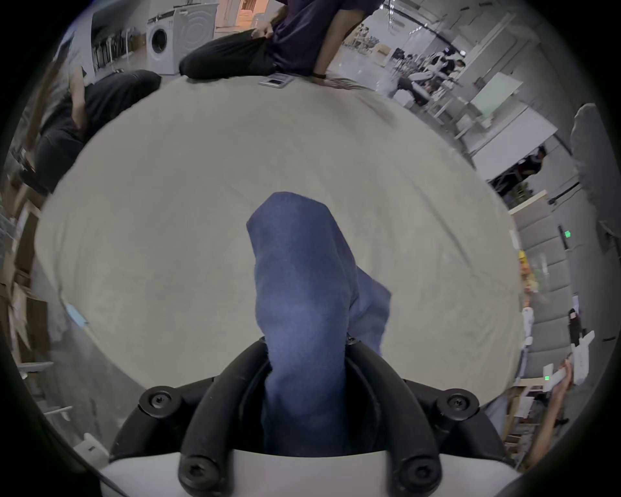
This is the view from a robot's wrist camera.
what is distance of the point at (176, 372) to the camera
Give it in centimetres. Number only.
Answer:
14.6
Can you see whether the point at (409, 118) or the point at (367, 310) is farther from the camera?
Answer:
point at (409, 118)
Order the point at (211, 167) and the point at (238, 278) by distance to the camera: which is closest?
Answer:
point at (238, 278)
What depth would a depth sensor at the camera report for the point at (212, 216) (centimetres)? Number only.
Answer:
22.2
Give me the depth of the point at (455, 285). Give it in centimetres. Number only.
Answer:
31.7
